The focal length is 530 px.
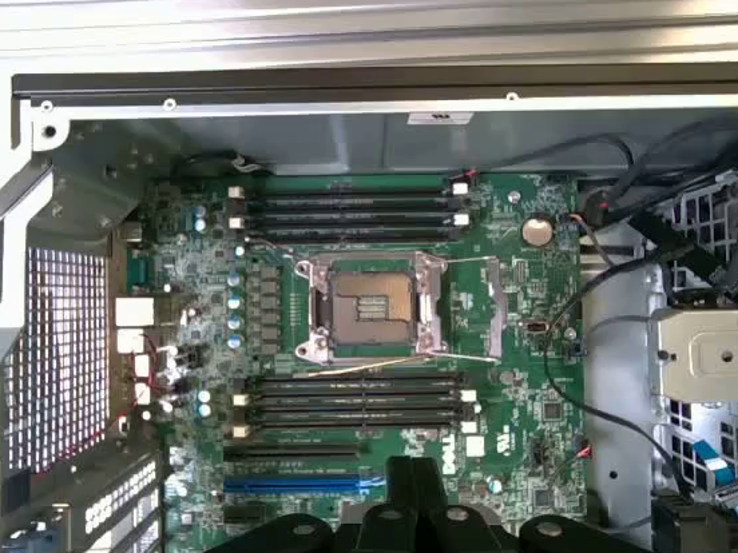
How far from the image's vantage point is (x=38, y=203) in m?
0.226

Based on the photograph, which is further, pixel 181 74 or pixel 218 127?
pixel 218 127

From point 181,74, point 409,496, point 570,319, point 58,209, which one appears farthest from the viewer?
point 570,319

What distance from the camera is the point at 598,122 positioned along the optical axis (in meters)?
0.245

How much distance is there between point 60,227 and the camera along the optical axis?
0.261 metres

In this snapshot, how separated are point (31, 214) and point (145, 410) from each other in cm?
17.4

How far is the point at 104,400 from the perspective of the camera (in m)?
0.321

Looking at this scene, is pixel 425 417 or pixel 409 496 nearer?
pixel 409 496

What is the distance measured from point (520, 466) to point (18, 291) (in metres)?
0.310

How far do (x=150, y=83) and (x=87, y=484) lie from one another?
20.8 centimetres

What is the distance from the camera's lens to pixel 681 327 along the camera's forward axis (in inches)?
10.78

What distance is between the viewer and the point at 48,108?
8.39 inches

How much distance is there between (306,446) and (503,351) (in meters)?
0.148

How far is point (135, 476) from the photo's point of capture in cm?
31.7

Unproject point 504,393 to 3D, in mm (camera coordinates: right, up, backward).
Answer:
(92, -80, -357)

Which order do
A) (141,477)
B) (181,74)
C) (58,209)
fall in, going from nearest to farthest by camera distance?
(181,74), (58,209), (141,477)

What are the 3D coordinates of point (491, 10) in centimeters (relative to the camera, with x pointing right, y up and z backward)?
(8.8, 19.2, -37.5)

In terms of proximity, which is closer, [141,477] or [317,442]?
[141,477]

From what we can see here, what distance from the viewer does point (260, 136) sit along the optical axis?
0.275 meters

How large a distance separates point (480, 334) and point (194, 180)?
22.3cm

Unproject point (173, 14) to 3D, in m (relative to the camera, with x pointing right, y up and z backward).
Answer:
(-0.144, 0.194, -0.385)

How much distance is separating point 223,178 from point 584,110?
0.772ft

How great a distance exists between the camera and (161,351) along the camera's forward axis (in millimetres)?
359
